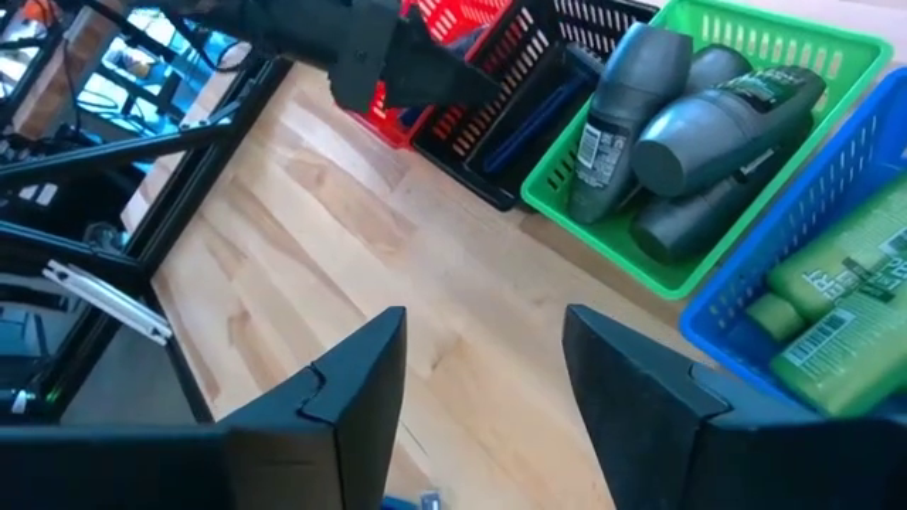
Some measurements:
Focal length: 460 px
### the move, not forward, that aims the claw at the green bin located at column 780, row 40 in inches? Count right and up as positive.
[6.3, 3.0]

### sideways offset the green tube located at column 826, row 269 vs gripper
(Unit: inches) Positive means right.
6.4

### Along the line the hand is pointing, how far ahead of the fingertips does the green bin located at column 780, row 40 lie in inches?
6.6

### how far forward must the claw go to be level with the blue bin located at column 860, row 160
(Unit: inches)
5.2

